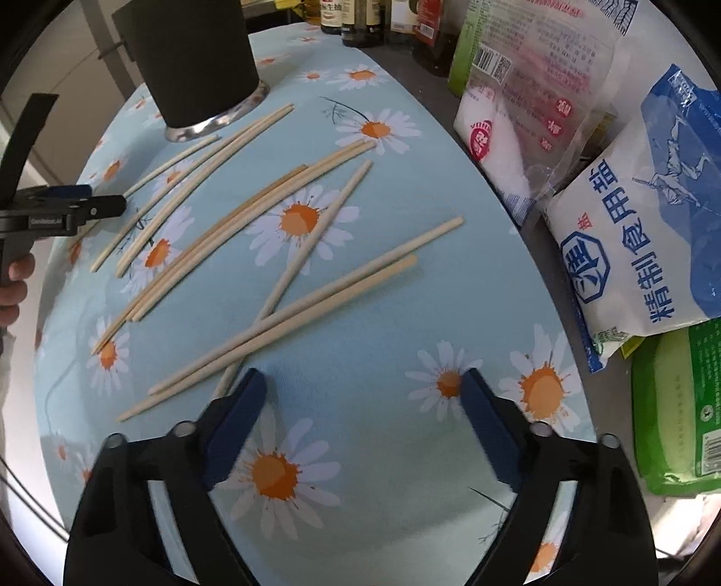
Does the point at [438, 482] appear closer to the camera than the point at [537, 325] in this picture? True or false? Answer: True
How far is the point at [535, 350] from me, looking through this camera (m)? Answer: 0.120
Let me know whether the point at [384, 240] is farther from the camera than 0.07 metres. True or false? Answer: True
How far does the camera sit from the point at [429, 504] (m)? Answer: 0.097
